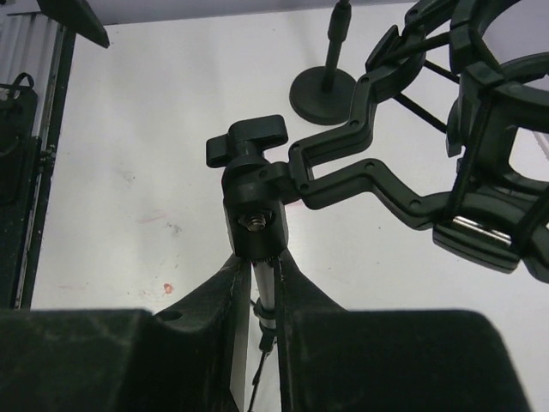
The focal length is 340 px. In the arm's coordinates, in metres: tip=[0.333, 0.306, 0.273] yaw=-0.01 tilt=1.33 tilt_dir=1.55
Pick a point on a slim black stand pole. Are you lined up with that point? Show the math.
Slim black stand pole: pixel (321, 92)
Going straight down, the gripper lands at: (263, 252)
Offset right in the picture: about 0.086 m
Offset up in the picture: about 0.337 m
Picture right, in the arm's axes = (cos(yaw), sin(yaw)) = (cos(-0.01), sin(-0.01)) = (1.000, -0.010)
Picture up, in the arm's axes = (-sin(yaw), cos(yaw)) = (0.010, 1.000)
Move = offset right * picture right + offset up * picture up = 0.086 * (1.000, -0.010) + 0.337 * (0.010, 1.000) = (0.089, 0.336) m
Target = tip + move = (0.333, 0.306) + (0.089, 0.336) = (0.422, 0.642) m
Distance to move = sqrt(0.089^2 + 0.336^2) = 0.348 m
Lined up (within 0.02 m)? 0.348 >= 0.02, so no
